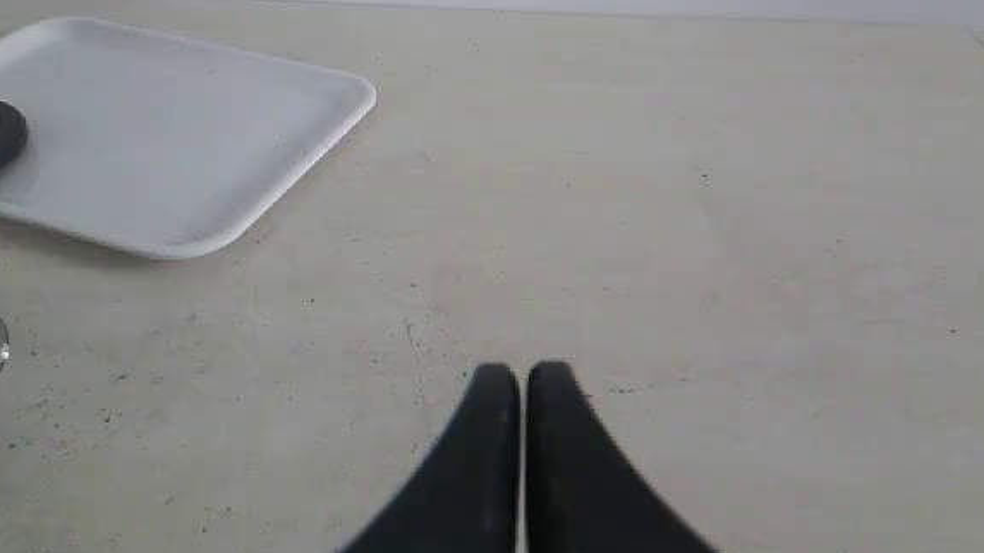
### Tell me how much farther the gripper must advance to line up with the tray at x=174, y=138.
Around 373mm forward.

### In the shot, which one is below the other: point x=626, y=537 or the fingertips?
In the shot, point x=626, y=537 is below the fingertips.

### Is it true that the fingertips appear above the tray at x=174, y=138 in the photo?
No.

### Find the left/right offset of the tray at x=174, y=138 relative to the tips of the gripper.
Probably 201mm to the left.

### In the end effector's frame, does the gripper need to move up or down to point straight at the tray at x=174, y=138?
The gripper should go down.

